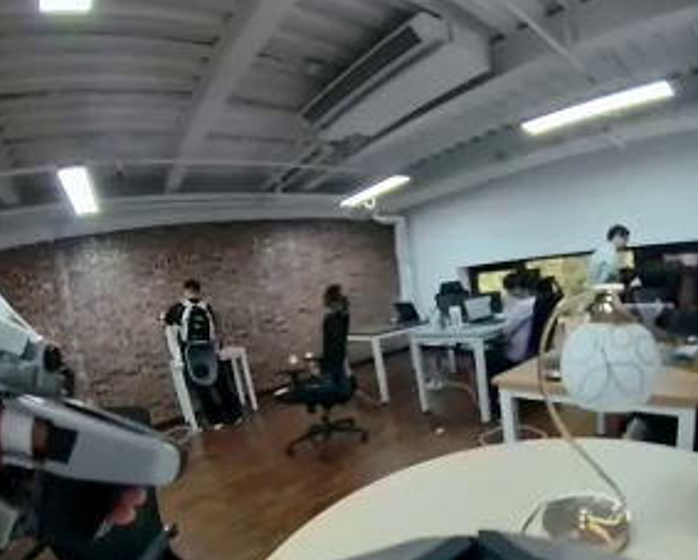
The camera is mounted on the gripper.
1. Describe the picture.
A wide, distorted view of an office with several people, desks, an office chair, ceiling lights and a round table in the foreground.
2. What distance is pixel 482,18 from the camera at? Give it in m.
2.29
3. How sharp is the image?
It is rather blurry and low in detail.
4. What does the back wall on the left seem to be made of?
Brick
